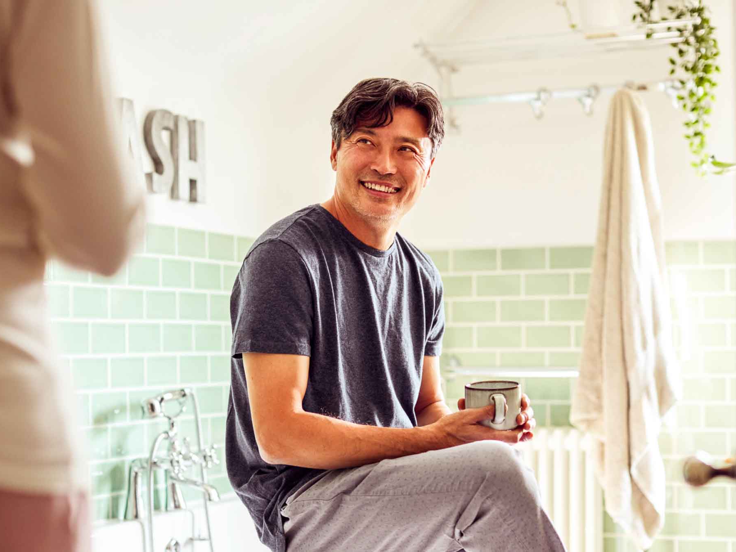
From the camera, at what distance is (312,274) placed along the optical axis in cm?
170

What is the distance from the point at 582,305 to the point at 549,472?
2.13 feet

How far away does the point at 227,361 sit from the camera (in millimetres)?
3042

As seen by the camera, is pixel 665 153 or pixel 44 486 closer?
pixel 44 486

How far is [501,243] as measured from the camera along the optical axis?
3676mm

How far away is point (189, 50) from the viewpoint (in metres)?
2.78

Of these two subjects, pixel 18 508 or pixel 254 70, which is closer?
pixel 18 508

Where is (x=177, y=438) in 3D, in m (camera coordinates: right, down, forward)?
(-0.55, 0.47, 2.68)

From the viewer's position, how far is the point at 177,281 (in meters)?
2.79

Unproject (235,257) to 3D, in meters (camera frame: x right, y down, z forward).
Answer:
(-0.44, -0.06, 3.09)

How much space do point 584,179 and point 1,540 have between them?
317 centimetres

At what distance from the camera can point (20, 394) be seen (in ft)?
2.32

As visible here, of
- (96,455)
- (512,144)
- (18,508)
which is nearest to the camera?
(18,508)

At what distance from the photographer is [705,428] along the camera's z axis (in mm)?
3443

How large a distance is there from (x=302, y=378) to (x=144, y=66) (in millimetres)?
1363

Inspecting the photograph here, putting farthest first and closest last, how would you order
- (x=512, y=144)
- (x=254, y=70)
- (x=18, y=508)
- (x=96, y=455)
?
(x=512, y=144) > (x=254, y=70) > (x=96, y=455) > (x=18, y=508)

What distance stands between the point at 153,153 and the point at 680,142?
2.00 metres

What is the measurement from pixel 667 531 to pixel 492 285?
110 cm

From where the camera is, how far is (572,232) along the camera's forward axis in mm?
3610

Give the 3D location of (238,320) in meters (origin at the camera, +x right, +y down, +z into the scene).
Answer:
(-0.23, 0.08, 1.66)

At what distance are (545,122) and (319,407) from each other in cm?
227

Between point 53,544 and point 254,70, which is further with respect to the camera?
point 254,70

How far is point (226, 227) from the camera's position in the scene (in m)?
3.02
